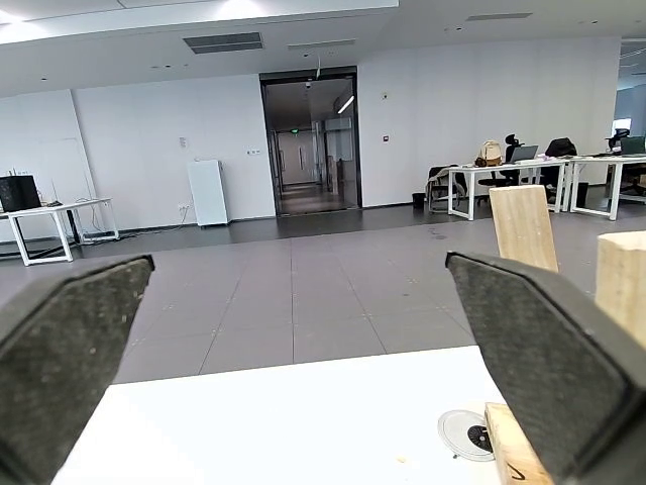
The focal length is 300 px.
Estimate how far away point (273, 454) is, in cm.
30.3
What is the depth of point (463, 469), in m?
0.28
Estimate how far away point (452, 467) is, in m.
0.28
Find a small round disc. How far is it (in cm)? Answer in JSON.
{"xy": [466, 435], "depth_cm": 30.9}
